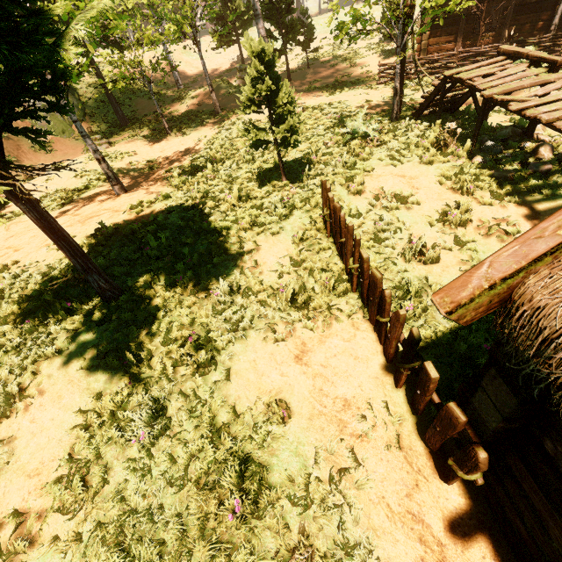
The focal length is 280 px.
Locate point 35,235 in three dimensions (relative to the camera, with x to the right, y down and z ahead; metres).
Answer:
(-7.81, -1.44, 8.95)

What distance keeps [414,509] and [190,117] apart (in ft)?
70.2

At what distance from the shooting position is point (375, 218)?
7.09 meters

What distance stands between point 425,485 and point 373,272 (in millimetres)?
2855

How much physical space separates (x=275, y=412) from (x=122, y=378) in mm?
2620

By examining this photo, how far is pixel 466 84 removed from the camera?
7332mm

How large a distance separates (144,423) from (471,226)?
7404mm

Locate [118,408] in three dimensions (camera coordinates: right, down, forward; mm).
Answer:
(-2468, 1947, 4281)

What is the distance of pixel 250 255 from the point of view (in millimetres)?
6582

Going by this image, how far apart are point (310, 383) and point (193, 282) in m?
3.23

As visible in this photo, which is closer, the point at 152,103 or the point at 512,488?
the point at 512,488

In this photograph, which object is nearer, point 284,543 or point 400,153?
point 284,543

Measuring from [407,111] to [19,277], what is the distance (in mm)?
14351

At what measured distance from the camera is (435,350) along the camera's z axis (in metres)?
4.61

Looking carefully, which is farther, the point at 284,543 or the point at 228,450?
the point at 228,450

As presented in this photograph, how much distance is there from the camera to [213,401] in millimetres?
4367

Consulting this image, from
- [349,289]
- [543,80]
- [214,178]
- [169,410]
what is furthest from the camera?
[214,178]

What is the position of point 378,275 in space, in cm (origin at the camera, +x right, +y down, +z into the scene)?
(143, -8, 411)

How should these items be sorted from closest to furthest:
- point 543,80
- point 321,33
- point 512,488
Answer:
point 512,488 → point 543,80 → point 321,33

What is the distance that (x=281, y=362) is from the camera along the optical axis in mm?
4875

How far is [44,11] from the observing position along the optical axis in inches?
107

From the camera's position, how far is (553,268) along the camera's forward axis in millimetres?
1480

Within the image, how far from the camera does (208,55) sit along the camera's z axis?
1356 inches
